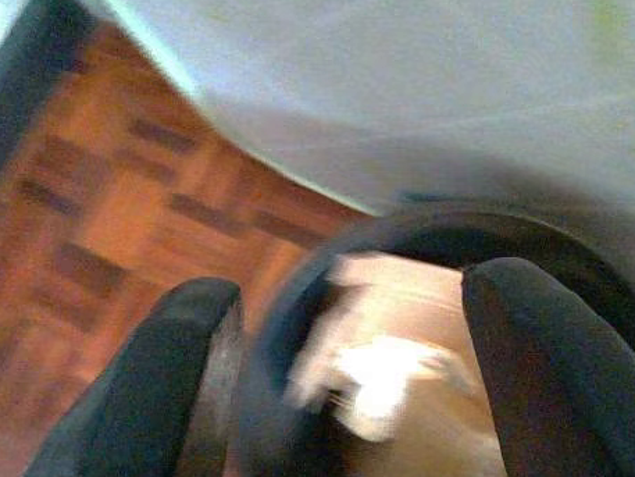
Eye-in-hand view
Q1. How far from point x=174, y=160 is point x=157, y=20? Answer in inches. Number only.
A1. 15.4

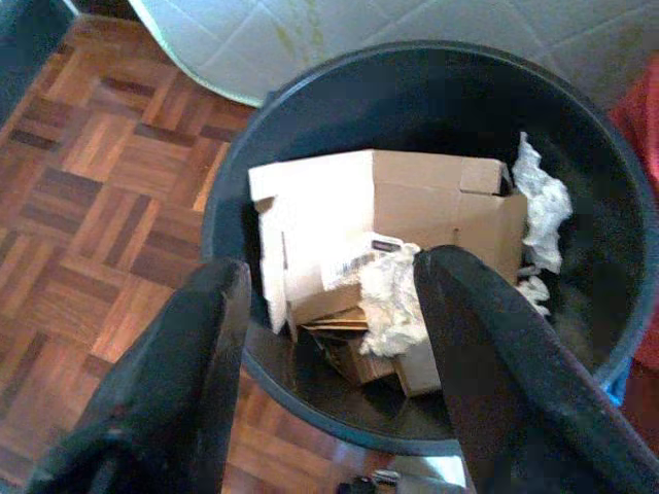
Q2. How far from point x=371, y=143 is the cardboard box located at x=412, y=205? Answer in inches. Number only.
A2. 2.8

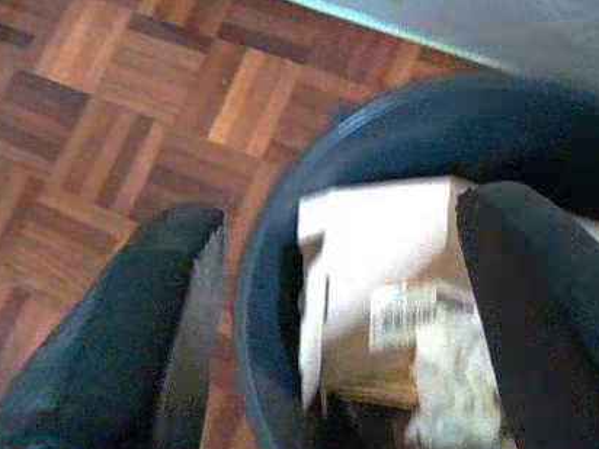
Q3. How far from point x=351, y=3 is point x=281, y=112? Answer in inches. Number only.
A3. 5.6

